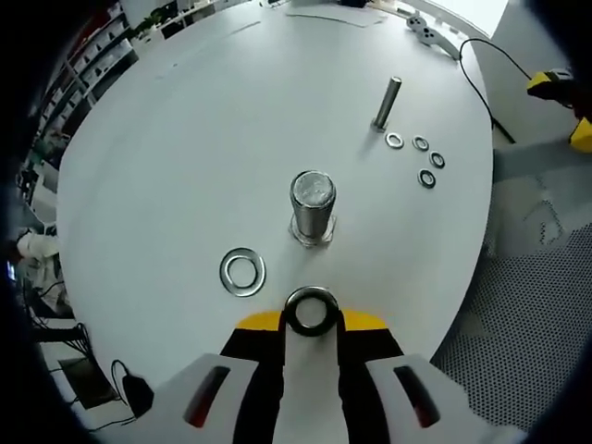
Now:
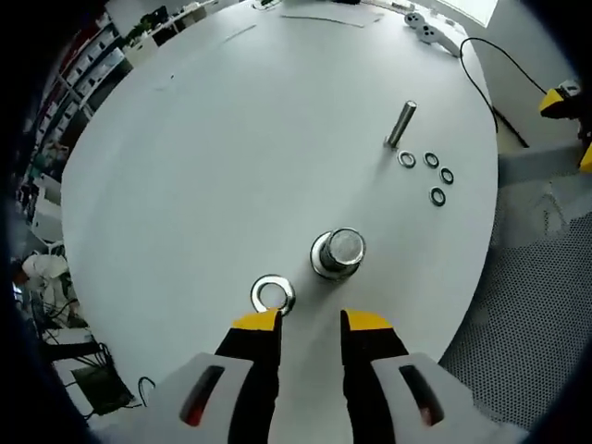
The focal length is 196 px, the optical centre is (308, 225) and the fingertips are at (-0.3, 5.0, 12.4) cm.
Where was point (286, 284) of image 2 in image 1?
[256, 258]
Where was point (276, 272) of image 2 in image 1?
[246, 246]
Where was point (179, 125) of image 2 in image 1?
[175, 109]
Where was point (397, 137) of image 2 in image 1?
[383, 117]
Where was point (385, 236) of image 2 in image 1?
[369, 213]
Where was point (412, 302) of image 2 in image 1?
[398, 290]
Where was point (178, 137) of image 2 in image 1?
[172, 119]
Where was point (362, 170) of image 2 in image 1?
[347, 151]
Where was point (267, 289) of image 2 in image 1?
[236, 264]
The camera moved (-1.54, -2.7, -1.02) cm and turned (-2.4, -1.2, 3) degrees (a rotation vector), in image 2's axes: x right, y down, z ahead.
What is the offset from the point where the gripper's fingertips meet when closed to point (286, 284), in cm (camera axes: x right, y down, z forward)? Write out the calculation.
Match in image 1: (256, 258)
Lens distortion: small
Without the rotation = (256, 258) rotated by (2.4, 1.2, -3) degrees = (262, 252)
Shift in y = 252 - 284 = -32 px
Pixels from centre = 252 - 225 = 27 px
Depth = (focal length · move down - pixels from centre · move ahead) / shift = (196 · (-2.7) - 27 · (-1.02)) / (-32) = (-529.2 - (-27.54)) / (-32) = -501.66 / (-32) = 15.7 cm
Right of the camera ≈ -1.9 cm
Down from the camera ≈ 4.9 cm
From the fingertips = (right, down, depth) - fingertips = (-1.9, 4.9, 15.7) - (-0.3, 5.0, 12.4) = (-1.6, -0.1, 3.3) cm
Between the fingers? no
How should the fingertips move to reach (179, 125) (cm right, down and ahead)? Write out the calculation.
Match in image 1: (175, 109)
Lens distortion: too large to triangulate
Estimated depth ≈ 19.8 cm
Right of the camera ≈ -17.5 cm
Down from the camera ≈ -13.6 cm
From the fingertips = (right, down, depth) - fingertips = (-17.5, -13.6, 19.8) - (-0.3, 5.0, 12.4) = (-17.2, -18.6, 7.4) cm
Between the fingers? no
